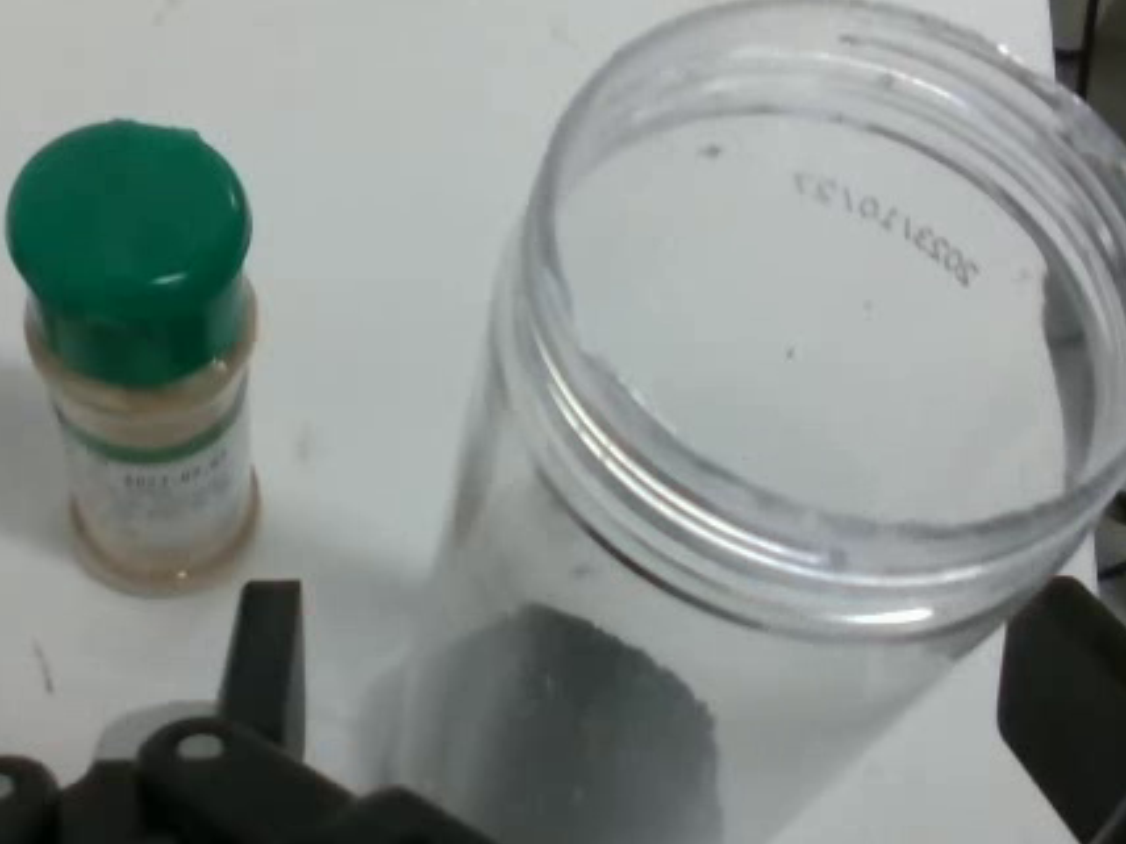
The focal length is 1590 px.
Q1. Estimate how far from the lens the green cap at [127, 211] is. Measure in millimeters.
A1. Roughly 235mm from the viewpoint.

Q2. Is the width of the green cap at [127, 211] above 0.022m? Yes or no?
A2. Yes

